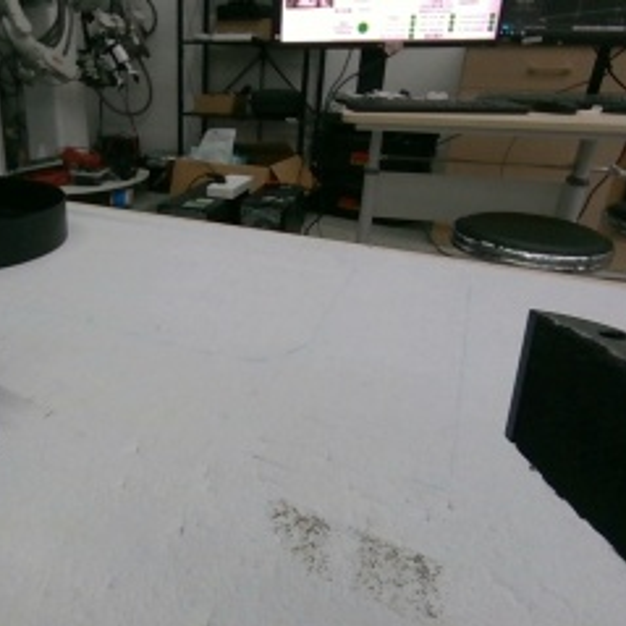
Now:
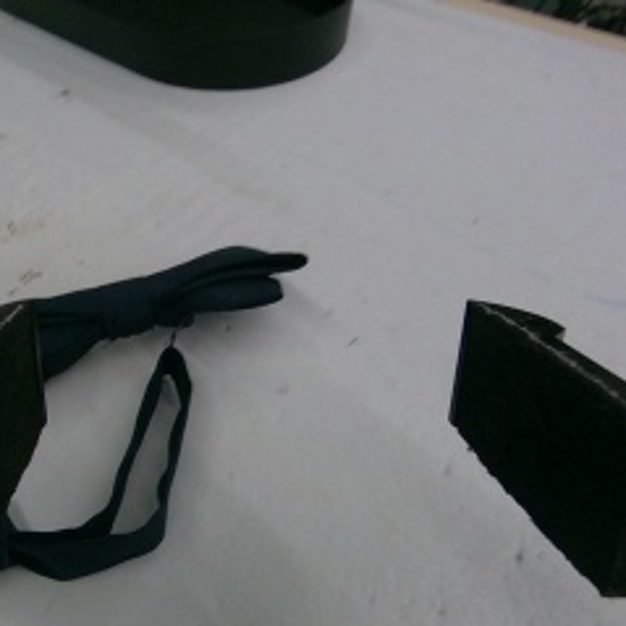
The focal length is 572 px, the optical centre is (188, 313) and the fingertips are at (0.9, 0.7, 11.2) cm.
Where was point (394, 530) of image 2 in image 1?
[73, 535]
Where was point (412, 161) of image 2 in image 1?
[112, 299]
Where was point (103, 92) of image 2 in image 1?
out of view
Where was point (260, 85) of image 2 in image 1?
out of view
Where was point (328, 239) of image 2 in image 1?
[36, 353]
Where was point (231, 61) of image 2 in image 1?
out of view
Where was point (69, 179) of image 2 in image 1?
out of view
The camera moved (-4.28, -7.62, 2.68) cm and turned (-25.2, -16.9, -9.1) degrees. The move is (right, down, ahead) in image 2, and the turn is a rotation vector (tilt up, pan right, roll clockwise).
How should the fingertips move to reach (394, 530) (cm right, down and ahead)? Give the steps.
In image 1: (73, 535)
Lens distortion: small
Corrected for the turn = (73, 535) rotated by (25.2, 16.9, 9.1) degrees = (236, 265)
Disparity in y = 265 - 530 = -265 px
Pixels from centre = 265 - 313 = -48 px
Depth = (focal length * move down - pixels from centre * move ahead) / disparity = (572 * (-7.62) - (-48) * 2.68) / (-265) = (-4358.64 - (-128.64)) / (-265) = -4230 / (-265) = 16.0 cm
Right of the camera = (x - centre x) * depth / focal length = (394 - 188) * 16.0 / 572 = 5.8 cm
Down from the camera = (y - centre y) * depth / focal length = (530 - 313) * 16.0 / 572 = 6.1 cm
From the fingertips = (right, down, depth) - fingertips = (5.8, 6.1, 16.0) - (0.9, 0.7, 11.2) = (4.9, 5.4, 4.8) cm
Would the fingertips close on that exact spot? no
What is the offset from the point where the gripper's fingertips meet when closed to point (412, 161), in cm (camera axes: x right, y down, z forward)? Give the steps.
In image 1: (112, 299)
Lens distortion: small
Corrected for the turn = (112, 299) rotated by (25.2, 16.9, 9.1) degrees = (311, 25)
Disparity in y = 25 - 161 = -136 px
Pixels from centre = 25 - 313 = -288 px
Depth = (focal length * move down - pixels from centre * move ahead) / disparity = (572 * (-7.62) - (-288) * 2.68) / (-136) = (-4358.64 - (-771.84)) / (-136) = -3586.8 / (-136) = 26.4 cm
Right of the camera = (x - centre x) * depth / focal length = (412 - 188) * 26.4 / 572 = 10.3 cm
Down from the camera = (y - centre y) * depth / focal length = (161 - 313) * 26.4 / 572 = -7.0 cm
From the fingertips = (right, down, depth) - fingertips = (10.3, -7.0, 26.4) - (0.9, 0.7, 11.2) = (9.4, -7.7, 15.2) cm
Would the fingertips close on that exact spot? no
